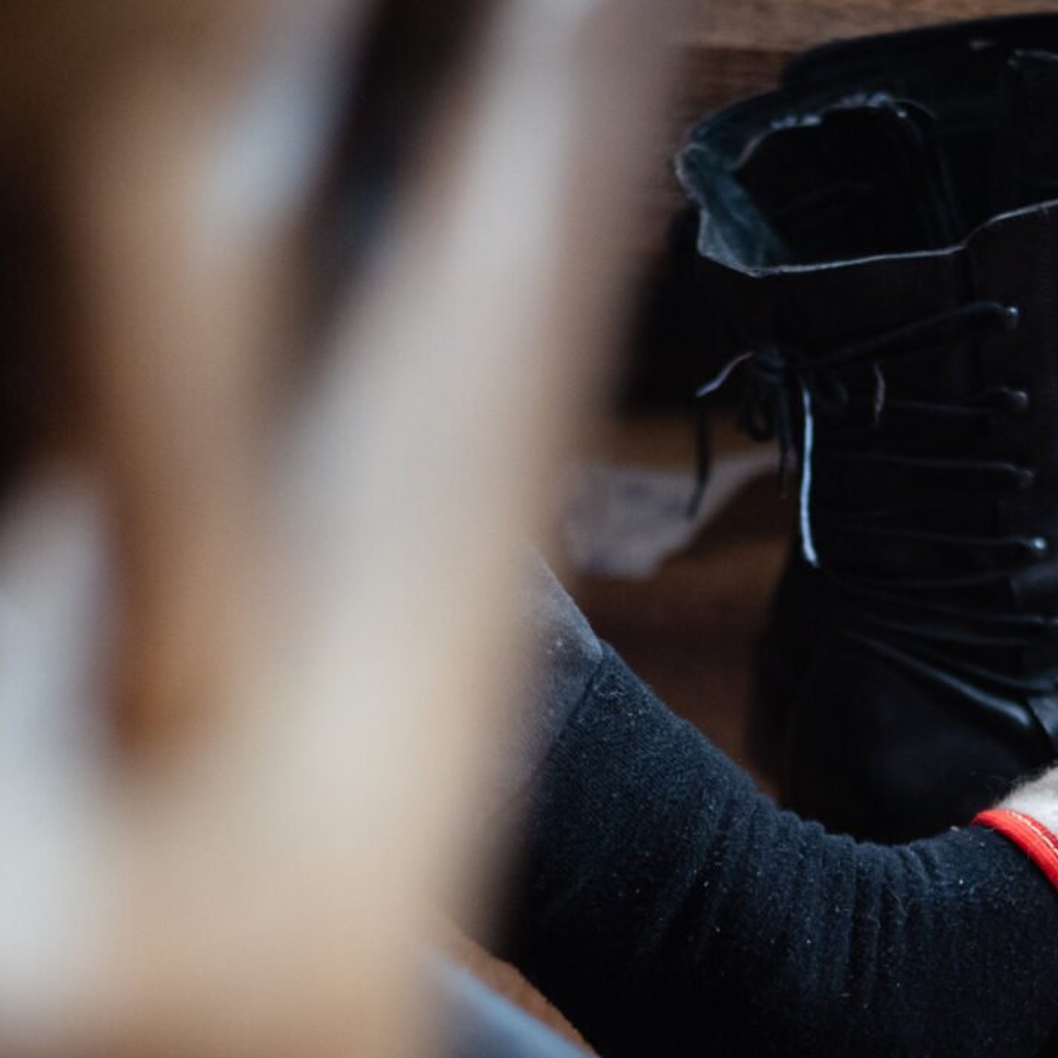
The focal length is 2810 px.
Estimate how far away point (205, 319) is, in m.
0.397
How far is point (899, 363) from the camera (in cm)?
95.6
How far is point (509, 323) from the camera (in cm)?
42.3
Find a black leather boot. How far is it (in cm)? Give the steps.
Position in the image: (974, 403)
Edges: (974, 24), (974, 806)
Apparent size = 806 − 24 = 782 px
Real size ≈ 28.0 cm
Depth = focal length × real size / apparent size = 2810 × 28.0 / 782 = 100.6 cm
